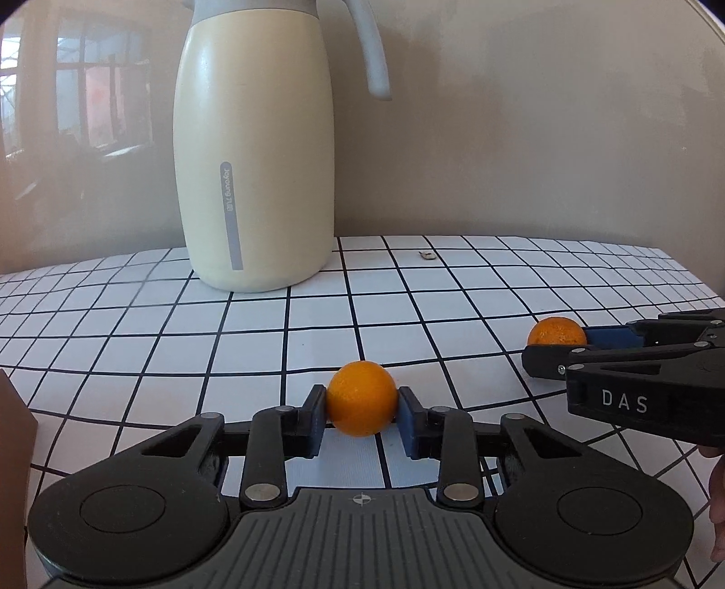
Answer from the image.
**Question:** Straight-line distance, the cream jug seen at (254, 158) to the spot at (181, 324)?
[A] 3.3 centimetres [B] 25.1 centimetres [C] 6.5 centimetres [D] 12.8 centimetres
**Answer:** [D]

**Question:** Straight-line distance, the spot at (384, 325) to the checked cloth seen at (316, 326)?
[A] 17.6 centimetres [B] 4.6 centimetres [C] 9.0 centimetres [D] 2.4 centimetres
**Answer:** [B]

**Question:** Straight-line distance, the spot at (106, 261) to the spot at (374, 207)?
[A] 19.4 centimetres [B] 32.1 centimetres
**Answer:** [B]

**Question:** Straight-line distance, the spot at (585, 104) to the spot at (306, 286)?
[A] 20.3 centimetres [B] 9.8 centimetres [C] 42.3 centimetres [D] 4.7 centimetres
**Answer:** [C]

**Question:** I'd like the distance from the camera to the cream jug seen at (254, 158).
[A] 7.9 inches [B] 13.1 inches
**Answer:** [A]

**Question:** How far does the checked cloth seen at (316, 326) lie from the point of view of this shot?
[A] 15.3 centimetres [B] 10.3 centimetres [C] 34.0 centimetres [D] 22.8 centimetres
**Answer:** [D]

